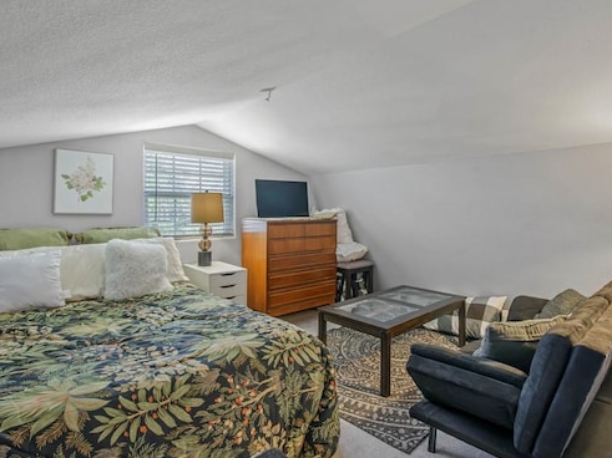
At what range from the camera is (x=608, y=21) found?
1568mm

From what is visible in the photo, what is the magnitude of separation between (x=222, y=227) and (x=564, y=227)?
357cm

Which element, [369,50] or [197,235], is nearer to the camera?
[369,50]

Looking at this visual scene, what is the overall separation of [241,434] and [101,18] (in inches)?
62.1

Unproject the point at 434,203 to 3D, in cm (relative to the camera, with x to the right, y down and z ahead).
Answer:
(146, -29, 378)

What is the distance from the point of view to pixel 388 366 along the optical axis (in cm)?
234

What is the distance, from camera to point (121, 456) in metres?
1.17

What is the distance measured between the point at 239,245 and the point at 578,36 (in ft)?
12.1

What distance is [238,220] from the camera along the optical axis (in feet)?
14.2

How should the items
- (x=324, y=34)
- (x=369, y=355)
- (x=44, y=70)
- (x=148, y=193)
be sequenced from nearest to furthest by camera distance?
1. (x=44, y=70)
2. (x=324, y=34)
3. (x=369, y=355)
4. (x=148, y=193)

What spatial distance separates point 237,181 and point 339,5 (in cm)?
304

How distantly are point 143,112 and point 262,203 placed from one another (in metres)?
2.02

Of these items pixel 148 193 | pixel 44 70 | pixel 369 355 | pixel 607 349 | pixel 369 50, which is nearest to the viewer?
pixel 607 349

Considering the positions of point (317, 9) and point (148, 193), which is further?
point (148, 193)

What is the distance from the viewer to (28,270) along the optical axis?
2318 millimetres

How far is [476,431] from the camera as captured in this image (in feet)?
5.05

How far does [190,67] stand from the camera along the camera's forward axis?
5.82ft

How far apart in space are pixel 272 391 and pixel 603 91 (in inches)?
103

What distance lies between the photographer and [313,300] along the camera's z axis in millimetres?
4226

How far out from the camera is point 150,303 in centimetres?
246

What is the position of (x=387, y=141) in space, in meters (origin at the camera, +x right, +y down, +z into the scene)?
(0.83, -0.89, 3.40)

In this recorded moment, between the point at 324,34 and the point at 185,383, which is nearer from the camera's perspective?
the point at 185,383

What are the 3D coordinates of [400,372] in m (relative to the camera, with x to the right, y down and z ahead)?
(0.74, 1.11, 2.65)
